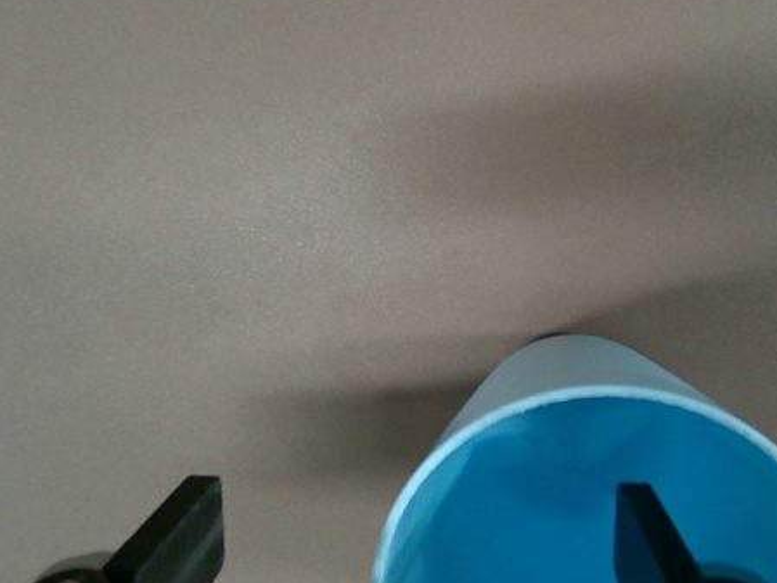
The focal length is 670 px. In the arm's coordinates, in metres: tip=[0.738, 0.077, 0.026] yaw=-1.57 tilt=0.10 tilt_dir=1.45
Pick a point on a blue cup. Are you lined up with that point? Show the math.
Blue cup: at (494, 576)
Where the gripper would land: (420, 513)
Offset right in the picture ≈ 0.018 m
Offset up in the picture ≈ -0.014 m
Picture right, in the arm's axes = (cos(yaw), sin(yaw)) = (cos(-1.57), sin(-1.57)) = (0.001, -1.000)
Picture up, in the arm's axes = (-sin(yaw), cos(yaw)) = (1.000, 0.001)
Move = offset right · picture right + offset up · picture up = 0.018 · (0.001, -1.000) + (-0.014) · (1.000, 0.001) = (-0.014, -0.018) m
Goal = tip + move = (0.738, 0.077) + (-0.014, -0.018) = (0.724, 0.059) m
Length of the move = √((-0.014)² + (-0.018)²) = 0.023 m
Lined up (within 0.02 m)? 0.023 ≥ 0.02, so no
